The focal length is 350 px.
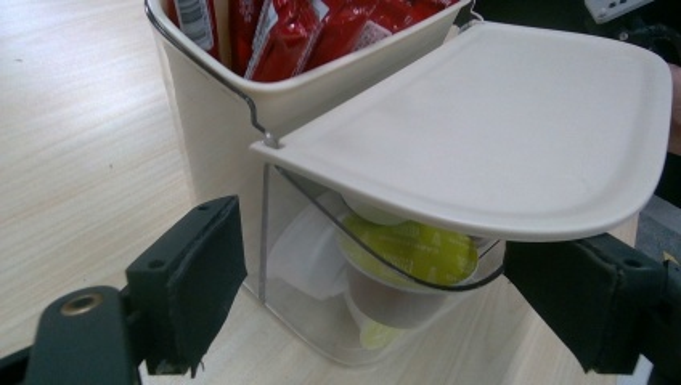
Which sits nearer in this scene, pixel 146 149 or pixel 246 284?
pixel 246 284

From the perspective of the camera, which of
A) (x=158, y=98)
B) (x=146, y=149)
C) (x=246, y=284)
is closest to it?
(x=246, y=284)

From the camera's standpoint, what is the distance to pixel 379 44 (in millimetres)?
128

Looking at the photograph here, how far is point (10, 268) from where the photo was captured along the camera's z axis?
0.178 metres

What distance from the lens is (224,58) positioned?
145mm

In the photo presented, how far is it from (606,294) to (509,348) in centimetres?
17.5

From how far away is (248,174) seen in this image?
119mm

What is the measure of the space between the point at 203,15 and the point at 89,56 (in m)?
0.243

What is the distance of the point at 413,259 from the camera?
4.84 inches

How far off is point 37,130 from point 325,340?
0.777 ft

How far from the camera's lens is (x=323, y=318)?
193 millimetres

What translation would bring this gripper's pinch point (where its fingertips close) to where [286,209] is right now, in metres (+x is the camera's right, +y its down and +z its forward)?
(-0.030, -0.001, 0.022)

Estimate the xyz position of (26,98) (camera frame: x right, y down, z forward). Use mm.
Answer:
(-227, -68, 250)

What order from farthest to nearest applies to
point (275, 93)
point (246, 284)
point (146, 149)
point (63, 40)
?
point (63, 40) > point (146, 149) > point (246, 284) > point (275, 93)

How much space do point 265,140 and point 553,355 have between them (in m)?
0.222

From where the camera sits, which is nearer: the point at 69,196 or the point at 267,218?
the point at 267,218

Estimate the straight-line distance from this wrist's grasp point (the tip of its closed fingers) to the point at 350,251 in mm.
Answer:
18

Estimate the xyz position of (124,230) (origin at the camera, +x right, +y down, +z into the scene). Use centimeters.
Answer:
(-12.7, 2.2, 20.4)

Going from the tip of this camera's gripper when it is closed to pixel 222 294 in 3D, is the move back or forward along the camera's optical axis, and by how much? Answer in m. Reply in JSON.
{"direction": "back", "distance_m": 0.030}

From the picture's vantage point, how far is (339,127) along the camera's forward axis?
0.358 feet

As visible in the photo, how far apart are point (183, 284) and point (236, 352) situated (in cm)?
12.9

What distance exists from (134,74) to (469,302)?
0.316 m

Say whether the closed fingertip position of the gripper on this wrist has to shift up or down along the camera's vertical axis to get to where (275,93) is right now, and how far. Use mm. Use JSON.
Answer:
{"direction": "up", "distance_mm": 35}

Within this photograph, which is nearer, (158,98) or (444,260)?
(444,260)

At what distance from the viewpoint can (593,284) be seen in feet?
0.216

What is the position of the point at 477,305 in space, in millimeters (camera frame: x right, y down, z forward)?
(89, 73, 224)

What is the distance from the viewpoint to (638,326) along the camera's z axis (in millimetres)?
62
